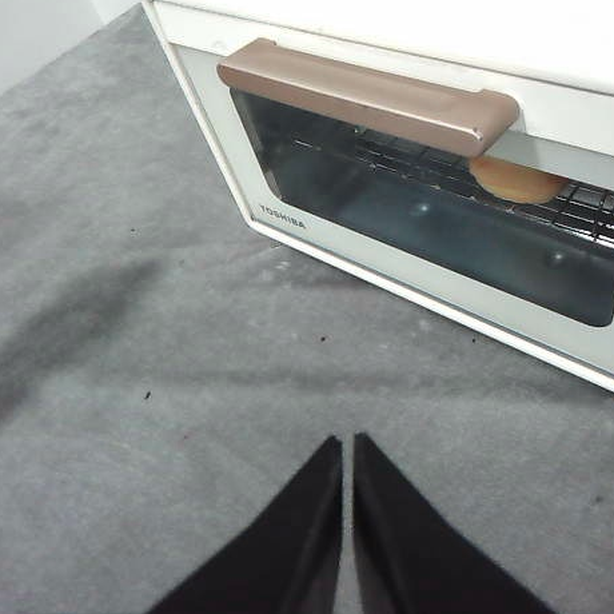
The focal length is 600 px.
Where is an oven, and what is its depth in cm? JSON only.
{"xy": [583, 171], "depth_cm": 22.5}
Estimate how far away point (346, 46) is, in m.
0.25
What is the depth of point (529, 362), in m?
0.36
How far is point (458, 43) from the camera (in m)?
0.22
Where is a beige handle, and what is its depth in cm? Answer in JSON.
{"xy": [459, 122], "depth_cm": 21.1}
